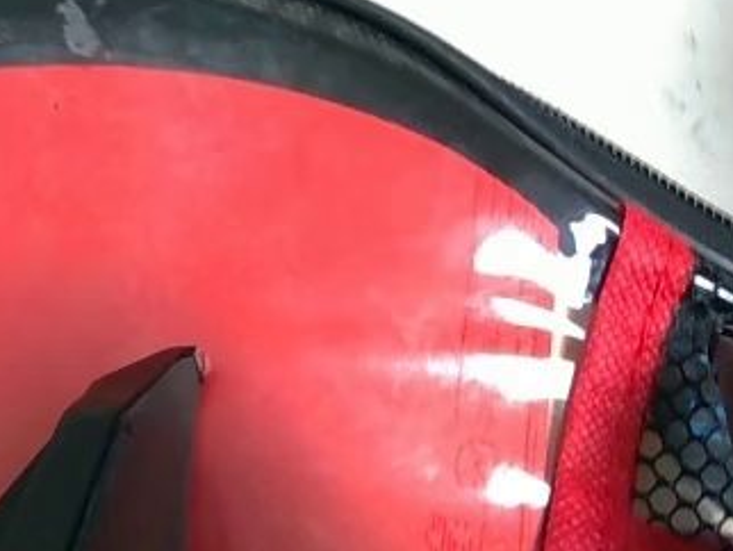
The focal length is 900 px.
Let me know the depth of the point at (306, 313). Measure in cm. Approximately 13.8 cm.
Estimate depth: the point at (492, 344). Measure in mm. Approximately 138 mm.
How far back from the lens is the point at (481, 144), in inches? Approximately 5.8 in.
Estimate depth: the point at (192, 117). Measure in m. Approximately 0.148 m.
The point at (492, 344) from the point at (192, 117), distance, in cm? Approximately 6.0 cm.
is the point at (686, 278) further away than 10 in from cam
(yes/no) No.
